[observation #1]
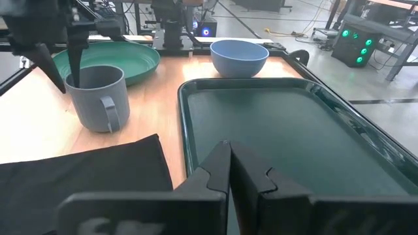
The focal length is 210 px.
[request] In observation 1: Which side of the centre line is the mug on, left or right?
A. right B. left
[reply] B.
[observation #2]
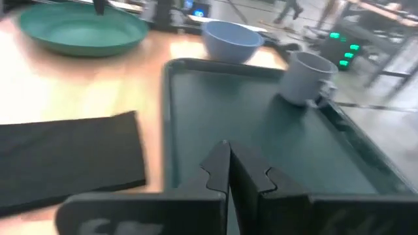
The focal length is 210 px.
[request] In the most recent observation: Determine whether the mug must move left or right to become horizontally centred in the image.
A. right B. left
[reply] B.
